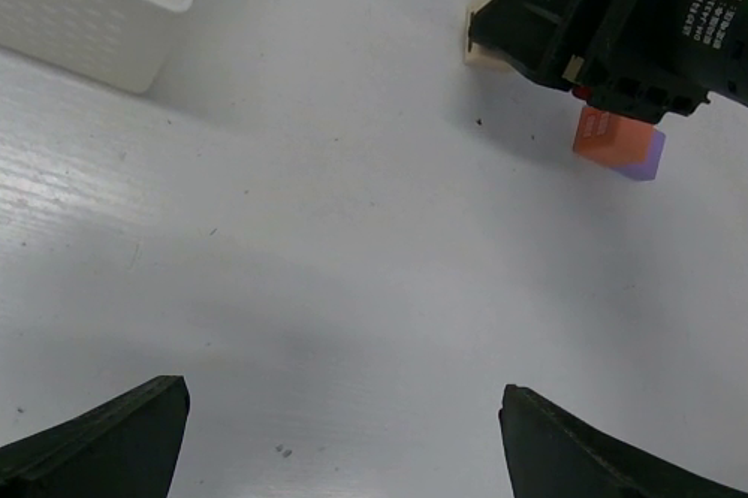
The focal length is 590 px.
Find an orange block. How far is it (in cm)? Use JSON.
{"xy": [611, 139], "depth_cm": 32.7}
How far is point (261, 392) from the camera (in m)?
0.283
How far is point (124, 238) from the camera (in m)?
0.247
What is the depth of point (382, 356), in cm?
31.0
